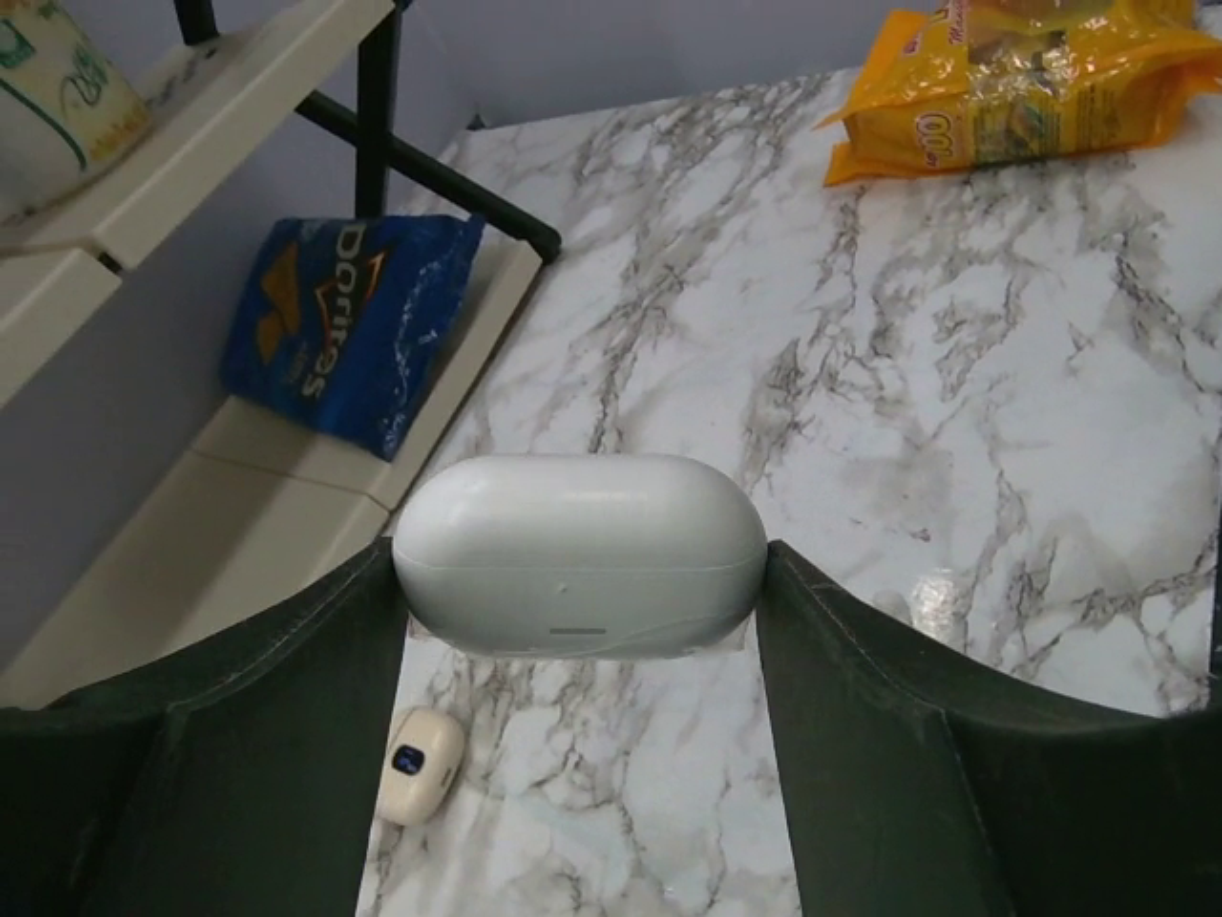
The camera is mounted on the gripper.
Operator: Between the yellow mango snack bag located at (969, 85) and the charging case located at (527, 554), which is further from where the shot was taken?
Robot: The yellow mango snack bag.
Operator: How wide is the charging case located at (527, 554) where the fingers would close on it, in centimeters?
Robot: 3.5 centimeters.
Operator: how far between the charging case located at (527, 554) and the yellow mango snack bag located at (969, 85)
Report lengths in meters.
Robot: 0.444 meters.
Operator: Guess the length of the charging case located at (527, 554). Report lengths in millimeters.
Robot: 64 millimeters.
